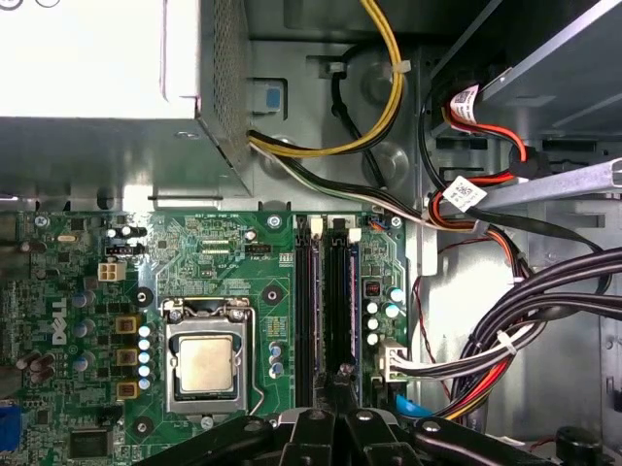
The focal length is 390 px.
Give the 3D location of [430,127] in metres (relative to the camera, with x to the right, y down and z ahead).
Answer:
(0.076, -0.070, 0.241)

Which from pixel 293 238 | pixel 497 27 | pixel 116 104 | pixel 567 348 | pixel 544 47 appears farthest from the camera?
pixel 567 348

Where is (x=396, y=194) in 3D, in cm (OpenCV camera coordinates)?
(5.5, -2.8, 24.5)

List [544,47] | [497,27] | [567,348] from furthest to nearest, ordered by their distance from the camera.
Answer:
[567,348] → [497,27] → [544,47]

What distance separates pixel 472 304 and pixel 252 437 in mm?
200

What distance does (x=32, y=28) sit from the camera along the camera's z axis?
83 mm

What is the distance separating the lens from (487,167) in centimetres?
24.2

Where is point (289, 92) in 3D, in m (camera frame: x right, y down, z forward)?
(-0.013, -0.092, 0.242)

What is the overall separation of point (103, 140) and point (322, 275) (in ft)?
0.47

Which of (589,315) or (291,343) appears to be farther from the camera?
(589,315)

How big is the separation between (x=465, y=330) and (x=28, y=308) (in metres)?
0.27

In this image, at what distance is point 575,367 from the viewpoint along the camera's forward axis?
10.25 inches

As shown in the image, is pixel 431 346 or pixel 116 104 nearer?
pixel 116 104

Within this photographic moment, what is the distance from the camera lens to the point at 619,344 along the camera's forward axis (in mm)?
258

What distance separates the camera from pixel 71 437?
216 mm

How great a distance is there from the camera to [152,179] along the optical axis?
6.66 inches

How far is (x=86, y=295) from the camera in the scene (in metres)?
0.22

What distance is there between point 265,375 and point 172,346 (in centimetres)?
5.6

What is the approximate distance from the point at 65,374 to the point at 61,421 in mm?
27

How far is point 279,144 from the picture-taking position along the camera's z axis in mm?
210

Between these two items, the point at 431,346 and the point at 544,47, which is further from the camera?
the point at 431,346

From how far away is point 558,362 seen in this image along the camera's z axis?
0.26 meters

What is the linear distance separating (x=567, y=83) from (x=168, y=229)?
0.21m
